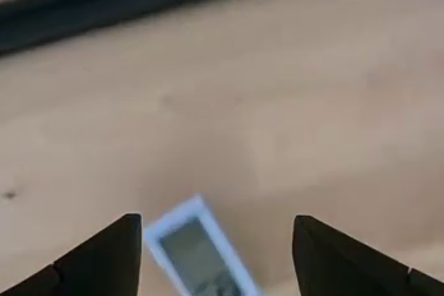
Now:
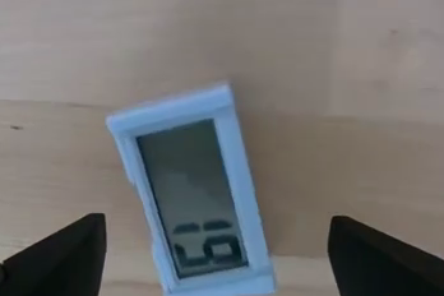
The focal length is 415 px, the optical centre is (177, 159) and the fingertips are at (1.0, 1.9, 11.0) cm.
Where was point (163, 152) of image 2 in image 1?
[176, 242]
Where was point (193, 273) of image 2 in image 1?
out of view
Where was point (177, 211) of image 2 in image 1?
[194, 276]
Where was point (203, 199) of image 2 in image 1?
[206, 264]
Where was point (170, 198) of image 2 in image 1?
[187, 269]
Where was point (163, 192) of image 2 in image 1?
[182, 266]
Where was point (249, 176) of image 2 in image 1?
[228, 244]
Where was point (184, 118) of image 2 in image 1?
[180, 220]
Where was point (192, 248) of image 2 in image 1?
out of view
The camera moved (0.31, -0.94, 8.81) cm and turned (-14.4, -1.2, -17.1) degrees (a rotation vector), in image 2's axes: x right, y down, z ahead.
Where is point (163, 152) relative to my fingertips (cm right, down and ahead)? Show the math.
Match in image 1: (176, 242)
Lens distortion: small
Without the rotation = (176, 242) rotated by (14.4, 1.2, 17.1) degrees = (176, 136)
Shift in y = 136 - 152 = -16 px
Pixels from centre = 136 - 159 = -23 px
Depth = (focal length × move down - pixels from centre × move ahead) / shift = (415 × (-0.94) - (-23) × 8.81) / (-16) = (-390.1 - (-202.63)) / (-16) = -187.47 / (-16) = 11.7 cm
Right of the camera = (x - centre x) × depth / focal length = (163 - 177) × 11.7 / 415 = -0.4 cm
Down from the camera = (y - centre y) × depth / focal length = (152 - 159) × 11.7 / 415 = -0.2 cm
From the fingertips = (right, down, depth) - fingertips = (-0.4, -0.2, 11.7) - (1.0, 1.9, 11.0) = (-1.4, -2.1, 0.7) cm
Between the fingers? maybe
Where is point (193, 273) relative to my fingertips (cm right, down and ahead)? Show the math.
Match in image 1: out of view, so can't triangulate
Depth ≈ 13.1 cm
Right of the camera = (x - centre x) × depth / focal length = (193 - 177) × 13.1 / 415 = 0.5 cm
Down from the camera = (y - centre y) × depth / focal length = (273 - 159) × 13.1 / 415 = 3.6 cm
From the fingertips = (right, down, depth) - fingertips = (0.5, 3.6, 13.1) - (1.0, 1.9, 11.0) = (-0.5, 1.7, 2.1) cm
Between the fingers? no
